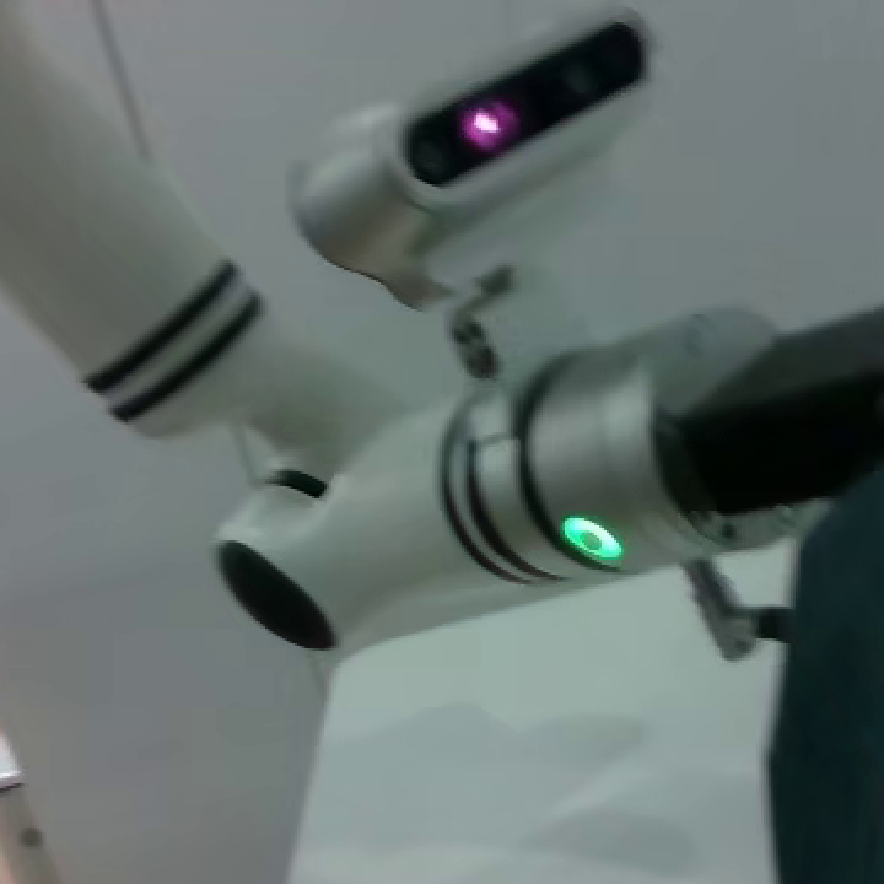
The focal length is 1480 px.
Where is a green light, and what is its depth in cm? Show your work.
Location: (583, 534)
Edges: (564, 525), (621, 554)
Apparent size = √((621 − 564)² + (554 − 525)²) = 64 px
Physical size ≈ 1.6 cm
Depth = focal length × physical size / apparent size = 1480 × 1.6 / 64 = 37.0 cm
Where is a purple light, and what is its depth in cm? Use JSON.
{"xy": [489, 124], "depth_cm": 34.7}
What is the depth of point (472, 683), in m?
0.659
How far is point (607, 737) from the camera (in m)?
0.579
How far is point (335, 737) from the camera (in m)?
0.640
